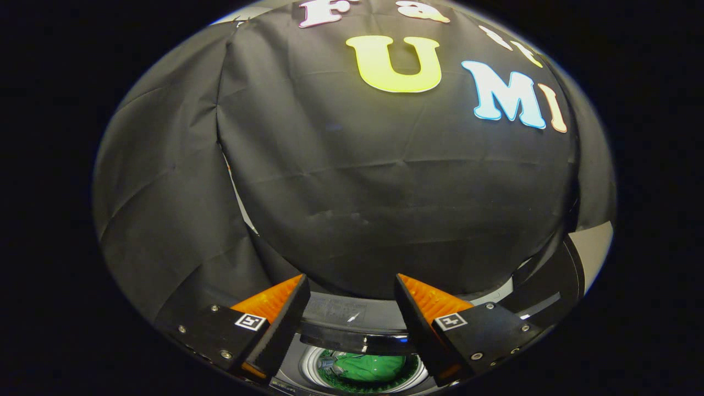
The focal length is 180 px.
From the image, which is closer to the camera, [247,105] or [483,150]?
[247,105]

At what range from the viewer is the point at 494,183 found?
1.797 ft

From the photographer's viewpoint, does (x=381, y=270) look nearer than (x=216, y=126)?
No

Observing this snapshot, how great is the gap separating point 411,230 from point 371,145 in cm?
39.3

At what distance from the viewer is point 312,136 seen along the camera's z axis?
52.9cm

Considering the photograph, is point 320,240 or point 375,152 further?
point 320,240

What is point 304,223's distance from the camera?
2.145 feet

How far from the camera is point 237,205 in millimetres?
539

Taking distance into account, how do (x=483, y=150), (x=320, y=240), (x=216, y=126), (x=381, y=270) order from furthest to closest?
(x=381, y=270) → (x=320, y=240) → (x=483, y=150) → (x=216, y=126)

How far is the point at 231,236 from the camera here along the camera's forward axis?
1.715ft

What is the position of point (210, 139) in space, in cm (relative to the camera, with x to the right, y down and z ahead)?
(-48.4, -25.0, 40.6)

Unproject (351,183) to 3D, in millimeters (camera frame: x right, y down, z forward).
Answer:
(-21, -84, 610)

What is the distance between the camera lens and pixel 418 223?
0.666 m

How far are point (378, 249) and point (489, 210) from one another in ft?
1.672

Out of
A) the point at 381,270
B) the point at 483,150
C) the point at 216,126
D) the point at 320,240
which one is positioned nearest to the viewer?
the point at 216,126

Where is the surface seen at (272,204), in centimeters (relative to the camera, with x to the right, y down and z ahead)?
(-30.2, -0.4, 59.3)

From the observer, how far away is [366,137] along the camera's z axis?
0.539 metres

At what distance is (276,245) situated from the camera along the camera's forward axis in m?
0.690

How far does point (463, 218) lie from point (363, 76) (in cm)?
70.6

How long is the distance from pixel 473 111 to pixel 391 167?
39.4 cm

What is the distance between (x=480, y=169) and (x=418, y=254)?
478mm

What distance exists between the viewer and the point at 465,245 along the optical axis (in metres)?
0.685

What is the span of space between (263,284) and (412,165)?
2.612ft
